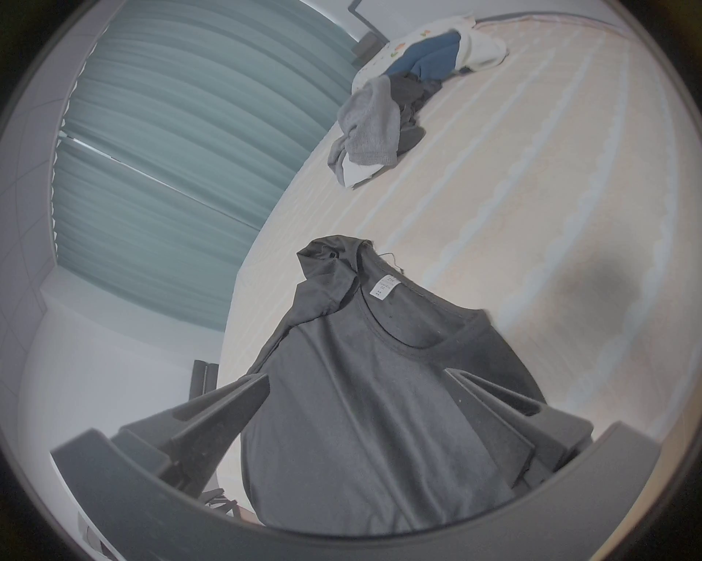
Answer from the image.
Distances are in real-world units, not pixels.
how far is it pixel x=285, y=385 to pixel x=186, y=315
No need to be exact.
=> about 250 cm
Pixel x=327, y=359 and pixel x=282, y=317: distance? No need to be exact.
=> about 21 cm
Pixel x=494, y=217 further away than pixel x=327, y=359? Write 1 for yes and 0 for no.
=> 0
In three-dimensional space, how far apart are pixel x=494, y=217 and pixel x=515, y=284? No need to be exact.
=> about 7 cm
